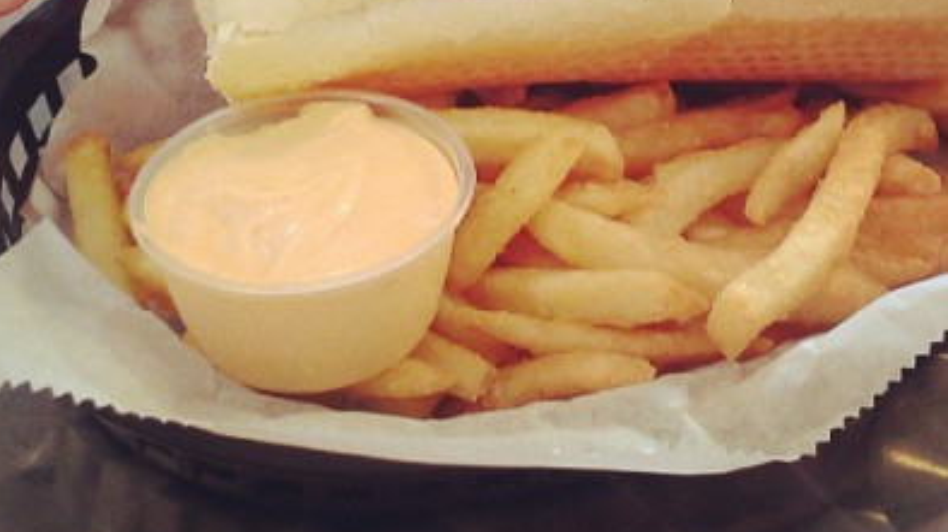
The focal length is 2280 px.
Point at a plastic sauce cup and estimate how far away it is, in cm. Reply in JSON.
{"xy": [309, 304], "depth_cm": 40.4}
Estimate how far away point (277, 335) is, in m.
0.410
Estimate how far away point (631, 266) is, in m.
0.433
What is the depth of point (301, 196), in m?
0.419
